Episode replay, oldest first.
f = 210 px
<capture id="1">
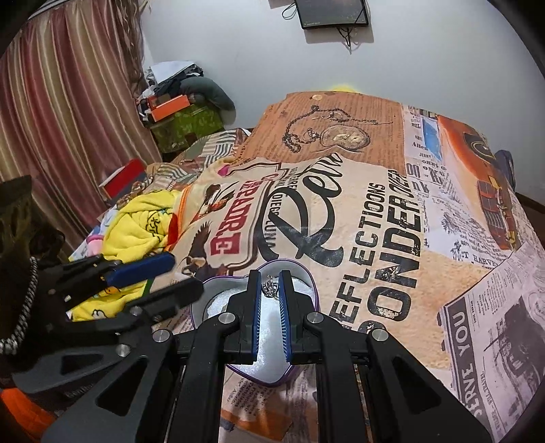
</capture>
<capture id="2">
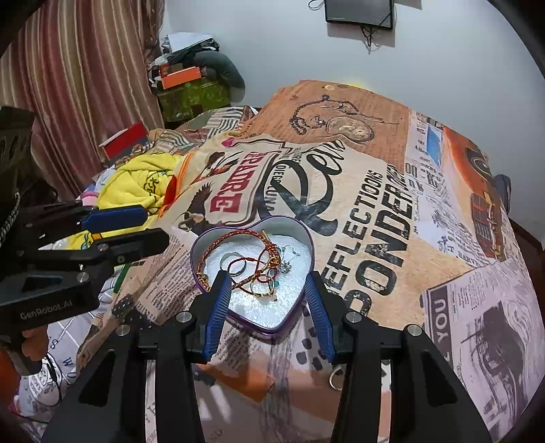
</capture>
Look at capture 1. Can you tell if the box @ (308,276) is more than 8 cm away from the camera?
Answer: yes
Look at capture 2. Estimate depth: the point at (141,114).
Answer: about 136.7 cm
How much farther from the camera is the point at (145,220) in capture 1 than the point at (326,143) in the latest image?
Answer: 8.3 cm
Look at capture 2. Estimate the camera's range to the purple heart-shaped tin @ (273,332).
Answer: about 12.6 cm
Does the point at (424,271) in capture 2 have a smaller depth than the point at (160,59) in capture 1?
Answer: yes
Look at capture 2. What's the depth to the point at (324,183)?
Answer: about 23.9 cm
